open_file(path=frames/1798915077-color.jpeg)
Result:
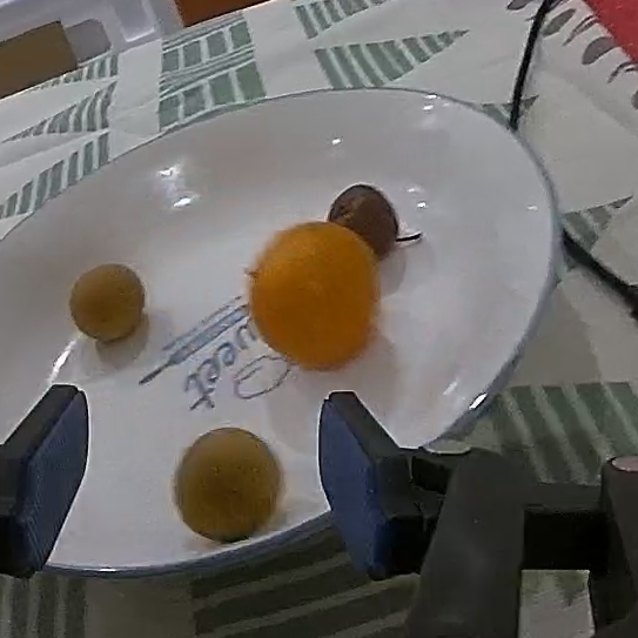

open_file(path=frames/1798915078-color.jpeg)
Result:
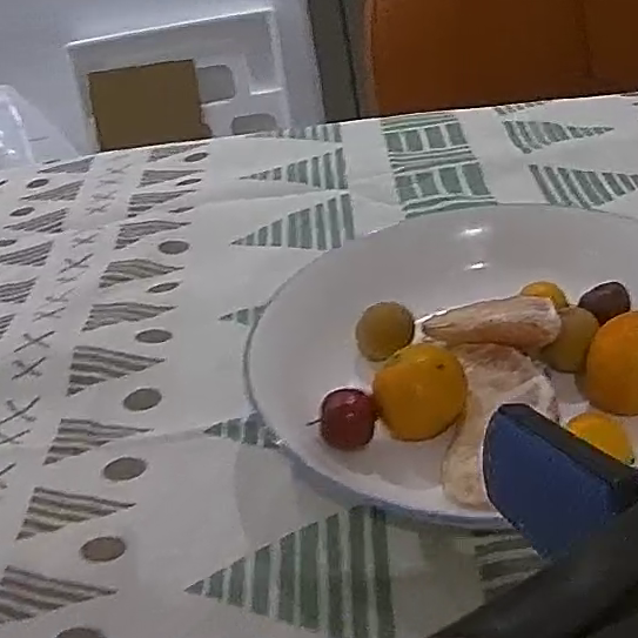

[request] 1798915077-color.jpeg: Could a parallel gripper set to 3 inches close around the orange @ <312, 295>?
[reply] Yes
